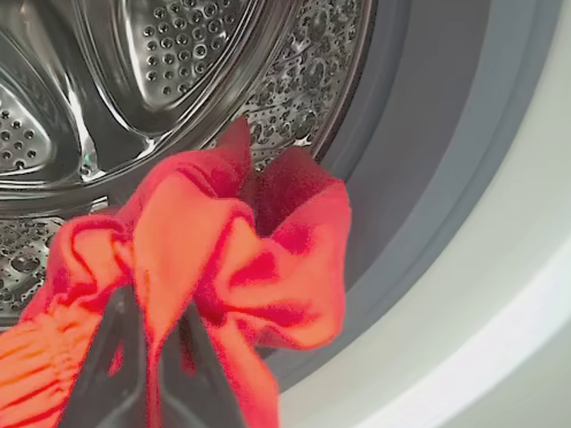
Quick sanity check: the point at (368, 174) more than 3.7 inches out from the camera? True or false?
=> True
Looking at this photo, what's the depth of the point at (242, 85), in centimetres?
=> 49.7 centimetres
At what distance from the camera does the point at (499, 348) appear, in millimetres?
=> 285 millimetres
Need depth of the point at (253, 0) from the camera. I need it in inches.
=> 18.6 inches
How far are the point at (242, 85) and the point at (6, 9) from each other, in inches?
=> 8.0 inches
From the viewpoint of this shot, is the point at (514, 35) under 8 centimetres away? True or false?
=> False
